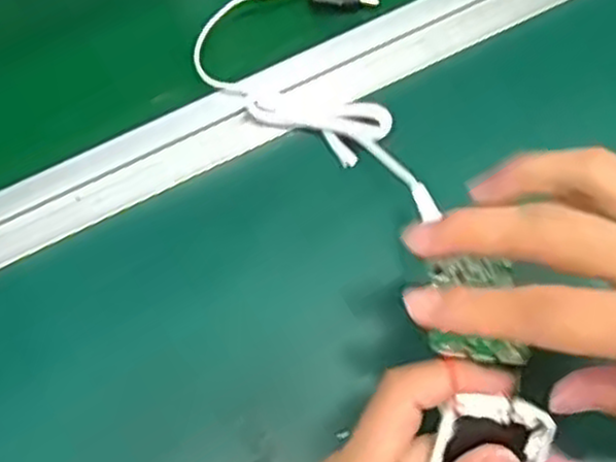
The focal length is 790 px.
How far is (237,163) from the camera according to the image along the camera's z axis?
41.7 centimetres

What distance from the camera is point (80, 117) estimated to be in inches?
20.96

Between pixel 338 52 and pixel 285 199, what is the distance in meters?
0.090

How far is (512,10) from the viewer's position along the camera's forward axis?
0.446 m

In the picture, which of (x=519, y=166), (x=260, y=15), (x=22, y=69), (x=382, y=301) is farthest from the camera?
(x=22, y=69)

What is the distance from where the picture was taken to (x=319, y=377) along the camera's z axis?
37.8 centimetres

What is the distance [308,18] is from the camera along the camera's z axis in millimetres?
447

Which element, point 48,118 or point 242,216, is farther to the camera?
point 48,118

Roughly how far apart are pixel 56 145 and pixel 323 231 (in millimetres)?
222

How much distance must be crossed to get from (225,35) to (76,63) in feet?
0.459

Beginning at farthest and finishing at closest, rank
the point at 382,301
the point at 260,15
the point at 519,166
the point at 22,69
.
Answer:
the point at 22,69, the point at 260,15, the point at 382,301, the point at 519,166

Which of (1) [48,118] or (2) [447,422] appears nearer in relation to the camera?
(2) [447,422]

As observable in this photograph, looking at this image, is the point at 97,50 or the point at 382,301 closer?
the point at 382,301

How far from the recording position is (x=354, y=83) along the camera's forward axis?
0.421 metres

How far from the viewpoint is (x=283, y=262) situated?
0.408 m

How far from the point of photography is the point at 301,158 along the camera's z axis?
408 millimetres

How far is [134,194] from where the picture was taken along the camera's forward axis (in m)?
0.418

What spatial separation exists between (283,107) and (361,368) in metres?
0.138

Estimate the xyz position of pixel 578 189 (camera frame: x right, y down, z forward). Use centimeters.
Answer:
(9.1, -1.4, 26.5)

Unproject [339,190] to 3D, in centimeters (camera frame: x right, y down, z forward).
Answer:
(1.6, -2.1, 40.2)

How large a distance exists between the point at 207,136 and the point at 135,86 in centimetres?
15.2

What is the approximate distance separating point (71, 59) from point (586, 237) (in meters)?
0.390

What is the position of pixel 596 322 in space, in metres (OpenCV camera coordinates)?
(0.086, 0.027, 0.238)
